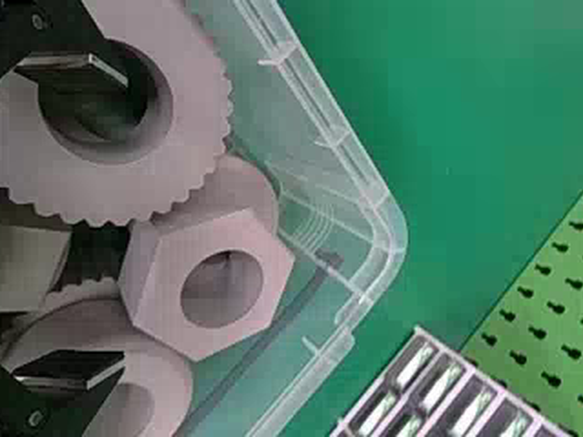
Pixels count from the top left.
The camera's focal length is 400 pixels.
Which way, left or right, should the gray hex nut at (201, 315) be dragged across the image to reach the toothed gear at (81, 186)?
Left
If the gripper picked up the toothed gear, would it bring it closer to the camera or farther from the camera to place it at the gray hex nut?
Farther
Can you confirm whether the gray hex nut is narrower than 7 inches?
Yes
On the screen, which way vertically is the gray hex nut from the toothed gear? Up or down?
Down
